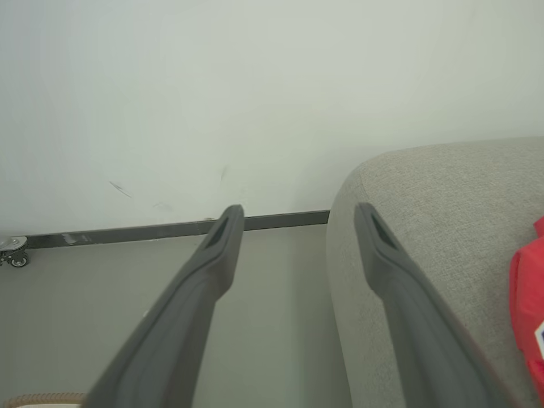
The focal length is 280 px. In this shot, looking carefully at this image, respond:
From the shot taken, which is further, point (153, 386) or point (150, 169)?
point (150, 169)

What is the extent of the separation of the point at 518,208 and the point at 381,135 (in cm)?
40.8

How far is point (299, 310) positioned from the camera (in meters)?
0.577

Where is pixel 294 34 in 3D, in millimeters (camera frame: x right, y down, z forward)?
(40, -302, 491)

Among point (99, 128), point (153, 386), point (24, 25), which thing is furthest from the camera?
point (99, 128)

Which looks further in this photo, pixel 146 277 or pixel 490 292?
pixel 146 277

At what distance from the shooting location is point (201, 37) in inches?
19.51

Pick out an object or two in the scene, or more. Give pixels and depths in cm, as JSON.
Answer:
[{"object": "white wall", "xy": [260, 84], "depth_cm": 54.6}, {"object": "small caster wheel", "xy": [15, 259], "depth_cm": 73.4}, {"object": "dark skirting strip", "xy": [147, 231], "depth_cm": 77.3}]

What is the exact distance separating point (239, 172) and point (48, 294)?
538 millimetres

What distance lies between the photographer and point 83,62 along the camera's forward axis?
1.698 ft

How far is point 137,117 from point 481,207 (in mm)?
605

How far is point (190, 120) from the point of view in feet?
1.934

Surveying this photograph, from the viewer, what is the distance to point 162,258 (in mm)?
727

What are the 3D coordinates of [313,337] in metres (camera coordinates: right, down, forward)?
(0.079, 0.256, 0.532)

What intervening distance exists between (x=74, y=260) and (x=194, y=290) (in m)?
0.847

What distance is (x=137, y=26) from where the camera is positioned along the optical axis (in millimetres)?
484

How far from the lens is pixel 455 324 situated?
0.197ft

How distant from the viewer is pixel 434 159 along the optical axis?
0.334m
